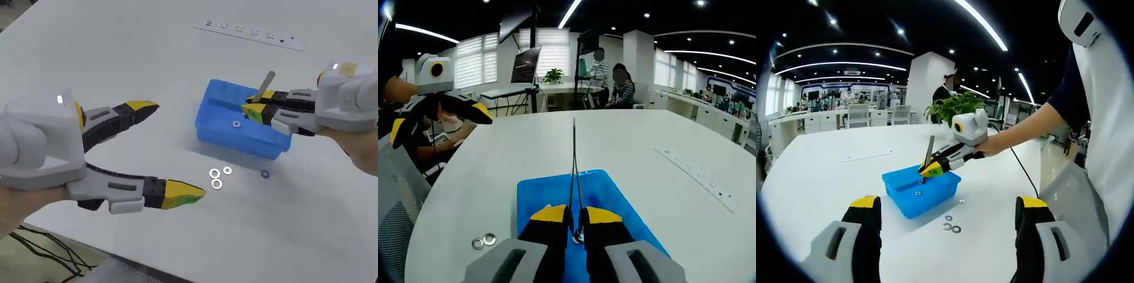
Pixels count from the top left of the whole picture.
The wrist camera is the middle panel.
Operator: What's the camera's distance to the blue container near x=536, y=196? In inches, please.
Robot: 7.2 inches, roughly.
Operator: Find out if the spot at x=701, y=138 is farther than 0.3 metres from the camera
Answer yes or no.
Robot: Yes
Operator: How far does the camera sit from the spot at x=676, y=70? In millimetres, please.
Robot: 4039 millimetres, roughly.
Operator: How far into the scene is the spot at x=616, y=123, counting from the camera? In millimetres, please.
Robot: Somewhere near 552 millimetres.
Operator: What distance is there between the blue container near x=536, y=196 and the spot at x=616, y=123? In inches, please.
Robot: Close to 18.1 inches.
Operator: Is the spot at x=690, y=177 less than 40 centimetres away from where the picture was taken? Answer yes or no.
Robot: Yes
